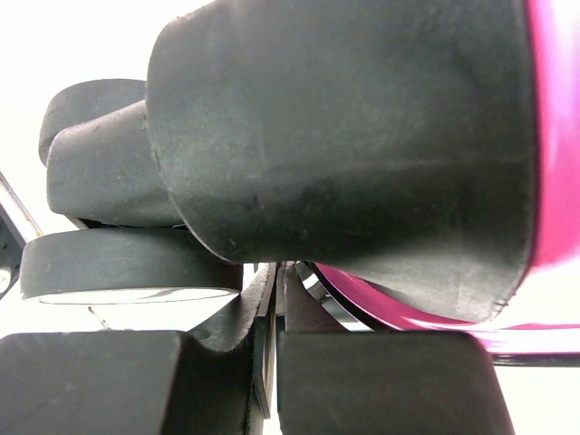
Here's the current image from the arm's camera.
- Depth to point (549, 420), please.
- Approx. 18.2 cm.
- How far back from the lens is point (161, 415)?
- Approx. 2.9 cm.
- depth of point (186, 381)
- Approx. 3.4 cm.
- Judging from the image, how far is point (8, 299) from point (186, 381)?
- Approx. 44.5 cm.
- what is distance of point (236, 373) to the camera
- Approx. 4.7 cm.
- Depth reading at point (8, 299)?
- Approx. 36.9 cm.
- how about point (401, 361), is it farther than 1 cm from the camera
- Yes.
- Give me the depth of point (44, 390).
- Approx. 3.1 cm.
